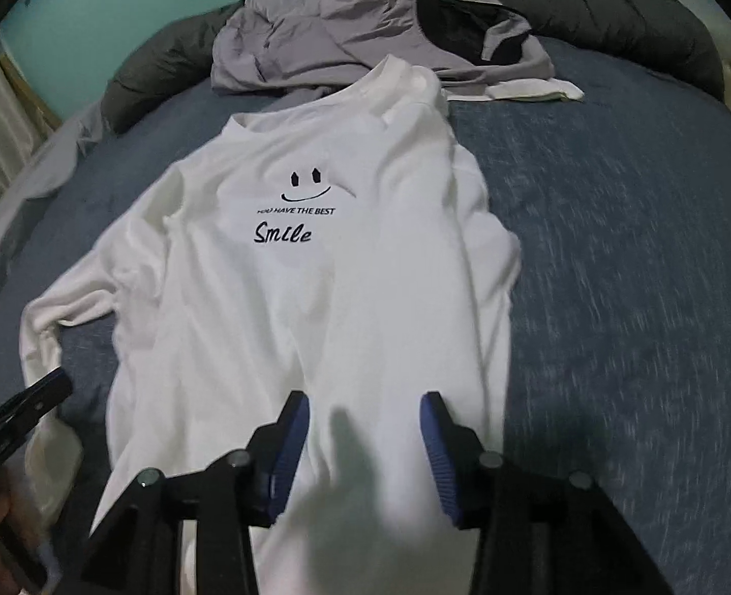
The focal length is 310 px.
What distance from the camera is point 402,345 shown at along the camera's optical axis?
0.493 ft

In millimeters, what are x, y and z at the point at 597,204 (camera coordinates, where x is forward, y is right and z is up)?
(183, 175, 75)

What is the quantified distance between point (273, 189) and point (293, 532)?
0.24 meters

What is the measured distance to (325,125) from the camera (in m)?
0.26

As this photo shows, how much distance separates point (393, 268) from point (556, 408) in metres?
0.12

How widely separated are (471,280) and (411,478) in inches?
3.99

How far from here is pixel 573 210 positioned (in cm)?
18.4

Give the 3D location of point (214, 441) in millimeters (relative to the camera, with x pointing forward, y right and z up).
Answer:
(146, -84, -78)

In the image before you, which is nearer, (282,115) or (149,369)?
(149,369)

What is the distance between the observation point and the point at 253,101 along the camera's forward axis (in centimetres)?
39.7

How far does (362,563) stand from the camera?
10.4cm

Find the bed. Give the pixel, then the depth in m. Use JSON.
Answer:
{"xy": [619, 276], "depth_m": 0.154}

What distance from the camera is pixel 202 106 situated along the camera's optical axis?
473 millimetres

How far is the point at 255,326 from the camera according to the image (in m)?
0.17

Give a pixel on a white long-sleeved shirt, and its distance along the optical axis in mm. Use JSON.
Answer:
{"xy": [284, 296], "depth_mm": 181}

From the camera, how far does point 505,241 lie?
0.17m

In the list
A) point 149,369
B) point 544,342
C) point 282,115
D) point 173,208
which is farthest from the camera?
point 282,115

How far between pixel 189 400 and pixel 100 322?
183 millimetres

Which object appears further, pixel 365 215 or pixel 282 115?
pixel 282 115
